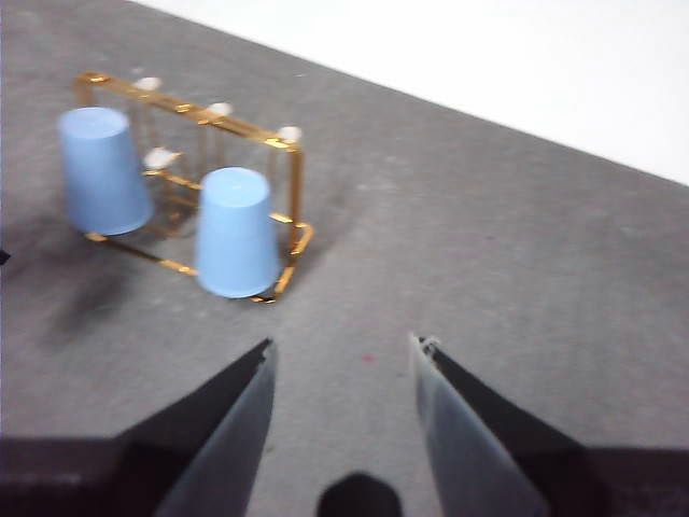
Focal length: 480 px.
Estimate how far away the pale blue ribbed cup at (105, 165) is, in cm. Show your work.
Real size ≈ 12.2 cm
Edges: (99, 107), (113, 234)
Size in pixels = sqrt((113 - 99)^2 + (234 - 107)^2) = 128 px
Distance from the camera = focal length * real size / size in pixels = 480 * 12.2 / 128 = 45.8 cm
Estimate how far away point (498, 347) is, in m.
0.540
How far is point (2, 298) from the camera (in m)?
0.478
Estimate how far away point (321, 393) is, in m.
0.471
